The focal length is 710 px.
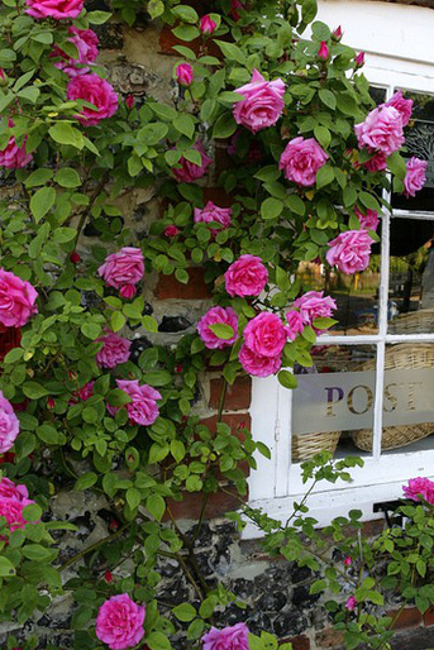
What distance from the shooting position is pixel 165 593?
218 cm

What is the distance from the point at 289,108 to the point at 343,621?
1.52m

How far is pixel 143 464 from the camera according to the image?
1.90m

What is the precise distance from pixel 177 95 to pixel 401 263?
107 centimetres

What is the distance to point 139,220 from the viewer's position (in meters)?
2.10

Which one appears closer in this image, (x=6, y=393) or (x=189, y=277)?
(x=6, y=393)

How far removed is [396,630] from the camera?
2565 millimetres

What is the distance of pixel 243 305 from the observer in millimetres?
1888

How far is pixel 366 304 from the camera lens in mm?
2555

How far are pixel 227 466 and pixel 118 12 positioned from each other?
1298mm

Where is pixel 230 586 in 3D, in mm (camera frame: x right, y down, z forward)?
(47, 846, 2278)

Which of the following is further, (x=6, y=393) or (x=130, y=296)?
(x=130, y=296)

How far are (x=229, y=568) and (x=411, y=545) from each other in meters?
0.60

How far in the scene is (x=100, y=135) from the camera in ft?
5.87

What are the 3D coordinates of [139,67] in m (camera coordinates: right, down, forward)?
(-0.22, -0.75, 2.08)

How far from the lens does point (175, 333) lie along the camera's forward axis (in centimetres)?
215

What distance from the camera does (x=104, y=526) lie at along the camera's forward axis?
2.11 meters

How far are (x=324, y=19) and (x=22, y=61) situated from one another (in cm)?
108

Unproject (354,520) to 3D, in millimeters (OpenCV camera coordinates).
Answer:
(427, 604, 2159)

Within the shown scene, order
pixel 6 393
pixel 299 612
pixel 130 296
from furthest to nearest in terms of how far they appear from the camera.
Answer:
1. pixel 299 612
2. pixel 130 296
3. pixel 6 393

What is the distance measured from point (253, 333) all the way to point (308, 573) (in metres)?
1.09

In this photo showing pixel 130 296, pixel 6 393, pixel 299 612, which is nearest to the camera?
pixel 6 393

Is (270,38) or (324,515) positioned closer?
(270,38)
